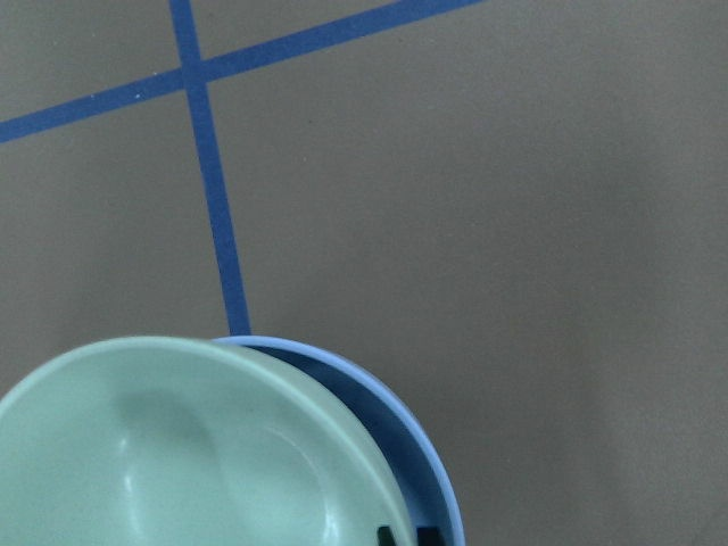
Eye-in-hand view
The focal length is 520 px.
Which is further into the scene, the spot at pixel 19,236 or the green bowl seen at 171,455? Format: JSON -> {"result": "spot at pixel 19,236"}
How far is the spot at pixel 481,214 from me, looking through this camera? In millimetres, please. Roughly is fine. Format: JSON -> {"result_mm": 211}
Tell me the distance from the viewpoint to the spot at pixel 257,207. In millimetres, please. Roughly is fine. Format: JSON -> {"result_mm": 229}
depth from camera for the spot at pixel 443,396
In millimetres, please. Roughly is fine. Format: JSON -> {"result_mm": 214}
